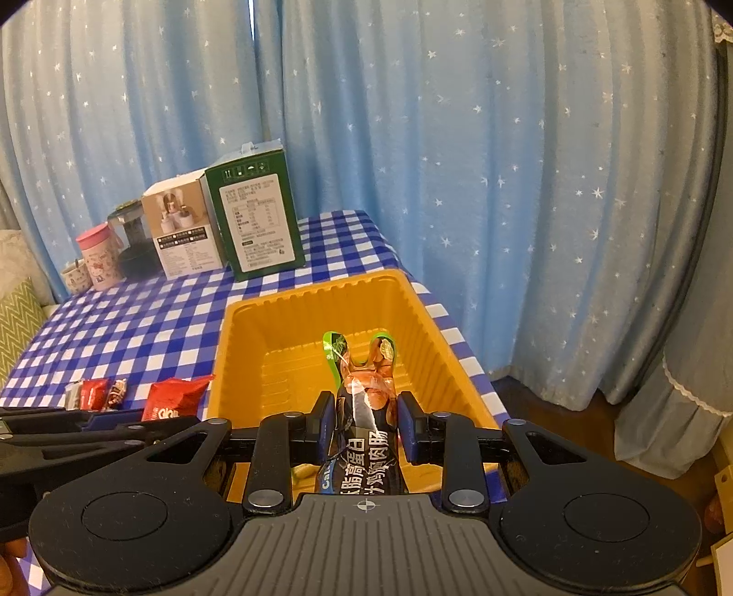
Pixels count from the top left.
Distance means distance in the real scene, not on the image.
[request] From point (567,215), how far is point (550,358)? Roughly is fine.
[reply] 0.51m
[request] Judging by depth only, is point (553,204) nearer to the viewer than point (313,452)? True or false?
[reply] False.
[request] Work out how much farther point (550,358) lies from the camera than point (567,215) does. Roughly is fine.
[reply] Close to 0.29m.
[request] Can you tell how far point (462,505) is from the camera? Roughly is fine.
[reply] Point (462,505) sits about 0.06m away.
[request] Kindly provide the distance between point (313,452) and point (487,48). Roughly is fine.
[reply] That's roughly 0.87m.
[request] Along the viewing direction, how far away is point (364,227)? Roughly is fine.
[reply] About 0.71m.
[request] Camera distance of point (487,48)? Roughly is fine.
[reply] Roughly 0.57m.
